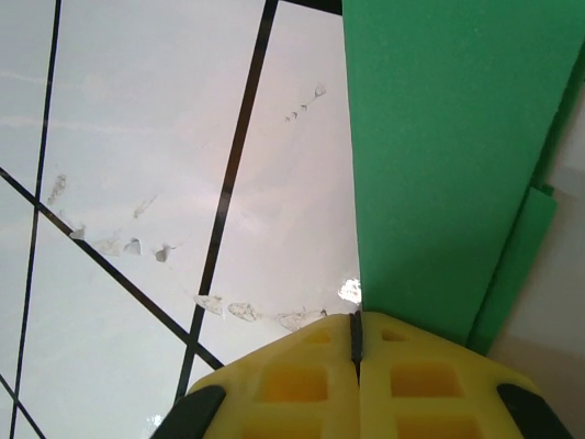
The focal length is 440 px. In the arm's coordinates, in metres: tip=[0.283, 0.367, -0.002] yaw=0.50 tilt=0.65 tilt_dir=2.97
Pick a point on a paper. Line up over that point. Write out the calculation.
Paper: pixel (471, 99)
Spot straight below the gripper: (360, 340)
Gap right in the image ≈ 0.026 m
Gap up in the image ≈ 0.048 m
Image right, in the arm's axes = (cos(yaw), sin(yaw)) = (cos(0.50), sin(0.50)) = (0.878, 0.479)
Image up, in the arm's axes = (-sin(yaw), cos(yaw)) = (-0.479, 0.878)
Move = gap right * image right + gap up * image up = 0.026 * (0.878, 0.479) + 0.048 * (-0.479, 0.878) = (0.000, 0.055) m
New position = tip + move = (0.283, 0.367) + (0.000, 0.055) = (0.283, 0.422) m
Length of the move = sqrt(0.000^2 + 0.055^2) = 0.055 m
Lined up already (within 0.02 m)? 0.055 >= 0.02, so no
